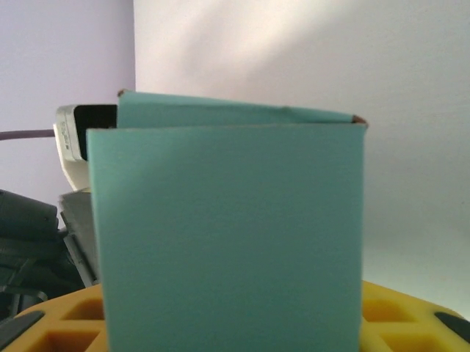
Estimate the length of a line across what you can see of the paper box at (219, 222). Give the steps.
True span: about 5.0 cm
Opposite edges: (94, 222), (362, 222)
Apparent span = 362 - 94 = 268 px
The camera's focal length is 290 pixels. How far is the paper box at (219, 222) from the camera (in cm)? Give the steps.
Depth = focal length * true span / apparent span = 290 * 5.0 / 268 = 5.4 cm
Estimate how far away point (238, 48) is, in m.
0.24
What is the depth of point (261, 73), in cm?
21.6
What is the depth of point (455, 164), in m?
0.11
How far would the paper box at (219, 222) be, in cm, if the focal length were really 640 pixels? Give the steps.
Depth = focal length * true span / apparent span = 640 * 5.0 / 268 = 11.9 cm
